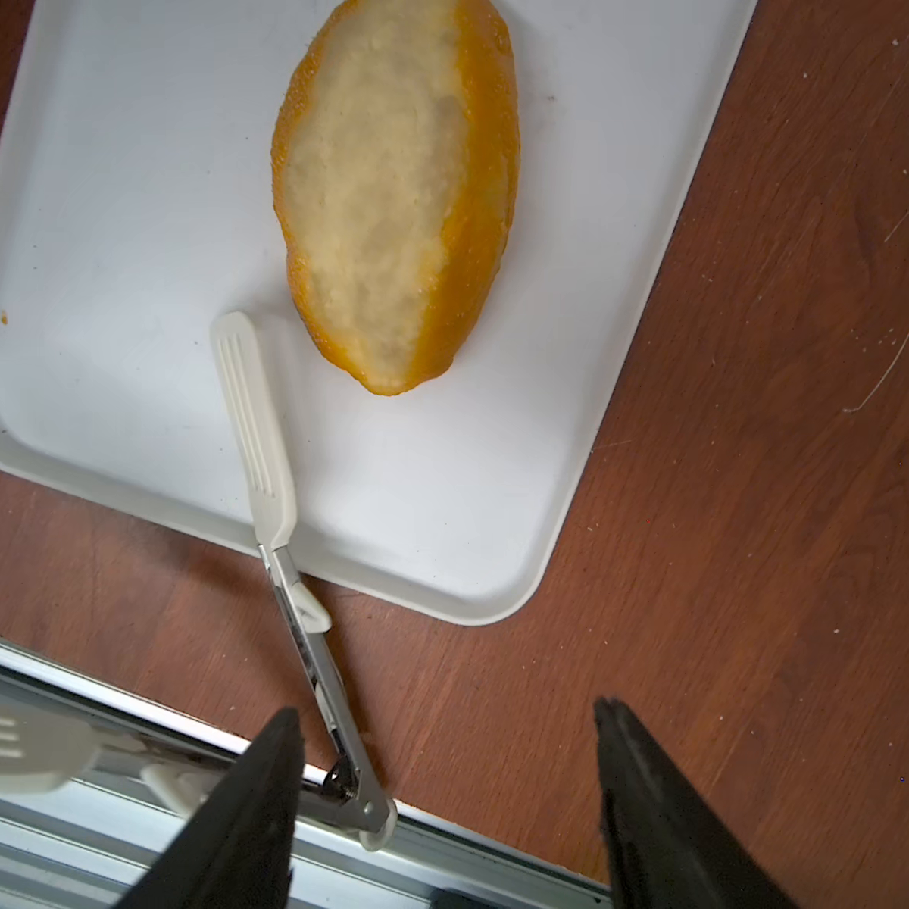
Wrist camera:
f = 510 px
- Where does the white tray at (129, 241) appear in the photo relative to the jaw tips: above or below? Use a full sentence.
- The white tray at (129, 241) appears above the jaw tips in the photo.
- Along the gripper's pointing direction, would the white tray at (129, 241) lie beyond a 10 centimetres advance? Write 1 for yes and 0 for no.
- 1
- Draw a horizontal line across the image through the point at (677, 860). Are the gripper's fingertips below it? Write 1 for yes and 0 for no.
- 0.
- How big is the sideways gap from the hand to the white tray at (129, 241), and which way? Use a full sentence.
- For the fingers to line up with the white tray at (129, 241), the hand should shift 13.8 centimetres left.
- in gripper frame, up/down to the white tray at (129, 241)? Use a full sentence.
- The up/down move of the end effector in its own frame that lines it up with the white tray at (129, 241) is 6.4 centimetres up.
